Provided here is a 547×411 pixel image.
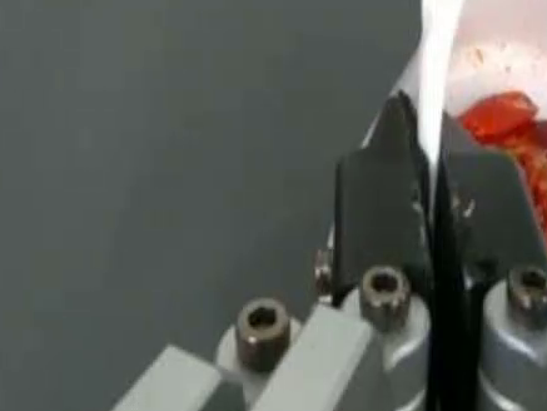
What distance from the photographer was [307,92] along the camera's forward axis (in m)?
0.27

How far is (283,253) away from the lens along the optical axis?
23.7cm

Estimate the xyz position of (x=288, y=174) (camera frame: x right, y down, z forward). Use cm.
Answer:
(0.7, -1.0, 25.2)

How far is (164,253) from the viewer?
0.22 metres

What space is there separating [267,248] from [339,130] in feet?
0.19

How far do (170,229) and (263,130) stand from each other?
5.2cm

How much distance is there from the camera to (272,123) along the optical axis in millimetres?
258

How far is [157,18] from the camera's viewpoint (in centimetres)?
26.2

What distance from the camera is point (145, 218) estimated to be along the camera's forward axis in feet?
0.74

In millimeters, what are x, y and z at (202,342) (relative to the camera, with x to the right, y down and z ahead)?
(-23, 34, 216)

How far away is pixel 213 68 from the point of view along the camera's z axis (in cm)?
26.0

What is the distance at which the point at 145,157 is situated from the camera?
236mm

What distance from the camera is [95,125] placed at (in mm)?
235

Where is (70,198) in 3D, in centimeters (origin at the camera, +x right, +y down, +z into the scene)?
(-6.9, -0.2, 22.2)

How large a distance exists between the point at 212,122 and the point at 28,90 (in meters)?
0.07
